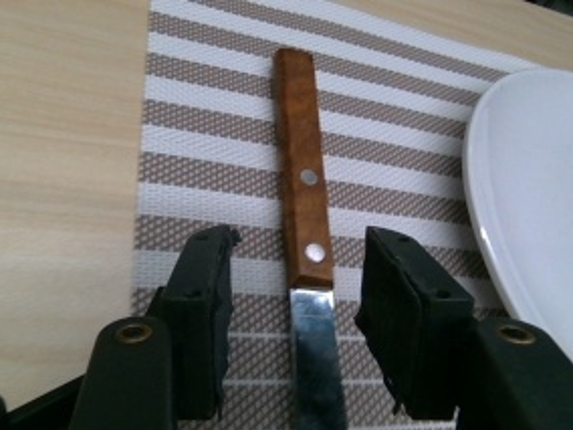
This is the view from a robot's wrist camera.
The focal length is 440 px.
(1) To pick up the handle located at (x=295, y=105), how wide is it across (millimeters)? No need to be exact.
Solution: Probably around 13 mm.
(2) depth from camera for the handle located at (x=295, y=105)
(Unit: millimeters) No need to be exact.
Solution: 157 mm or so.
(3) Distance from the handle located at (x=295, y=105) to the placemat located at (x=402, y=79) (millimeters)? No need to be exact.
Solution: The distance is about 73 mm.
